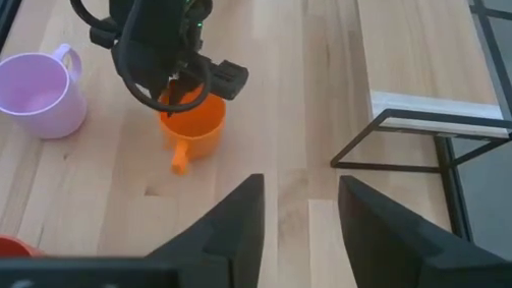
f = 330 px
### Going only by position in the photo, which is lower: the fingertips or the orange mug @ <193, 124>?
The fingertips.

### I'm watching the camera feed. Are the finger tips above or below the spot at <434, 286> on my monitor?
Above.

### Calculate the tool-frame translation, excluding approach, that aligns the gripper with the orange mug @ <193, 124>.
4.9 in left, 3.4 in down.

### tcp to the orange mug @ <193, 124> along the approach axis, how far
Approx. 13.7 in.

